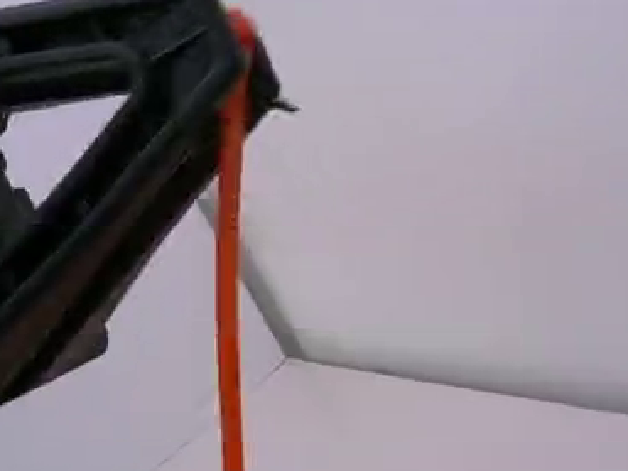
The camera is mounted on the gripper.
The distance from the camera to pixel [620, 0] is 41 centimetres.
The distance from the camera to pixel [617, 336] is 53 centimetres.
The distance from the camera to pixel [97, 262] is 10 centimetres.
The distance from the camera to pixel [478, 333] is 65 centimetres.
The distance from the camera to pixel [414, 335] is 73 centimetres.
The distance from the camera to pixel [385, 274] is 72 centimetres.
